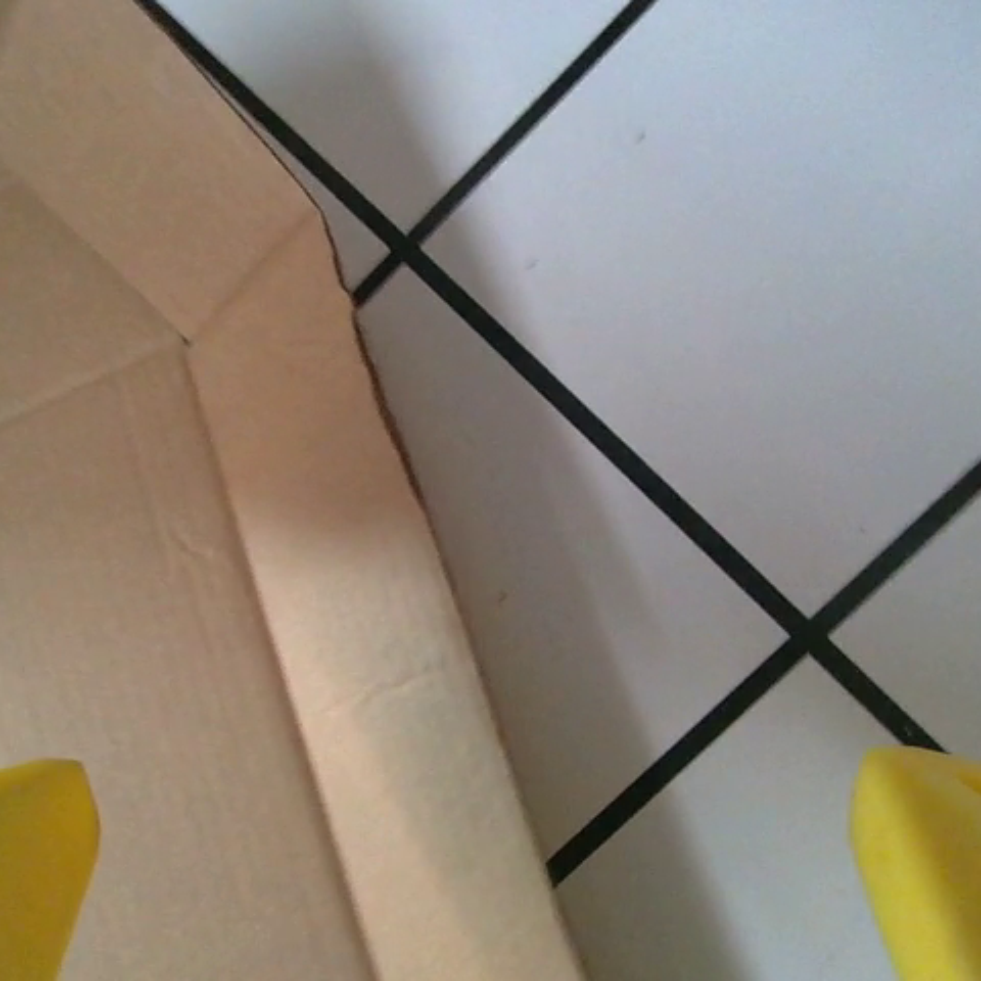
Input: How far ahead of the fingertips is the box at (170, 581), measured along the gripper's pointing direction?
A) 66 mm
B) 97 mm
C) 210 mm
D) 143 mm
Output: A)
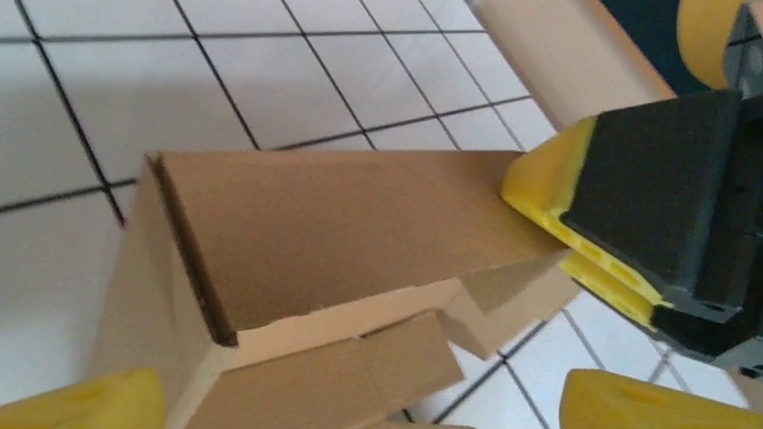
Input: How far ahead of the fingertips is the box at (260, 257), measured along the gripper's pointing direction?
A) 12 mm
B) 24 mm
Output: B)
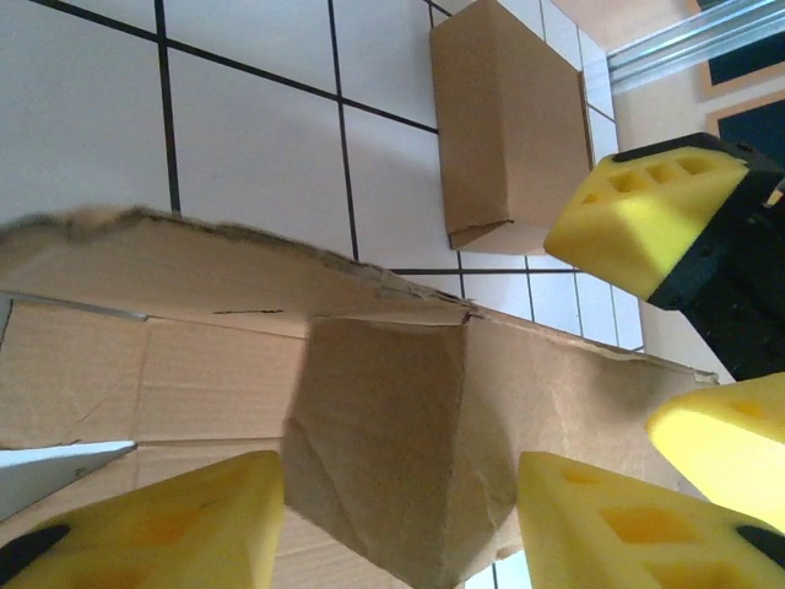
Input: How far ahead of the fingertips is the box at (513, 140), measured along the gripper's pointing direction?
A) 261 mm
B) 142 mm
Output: A)
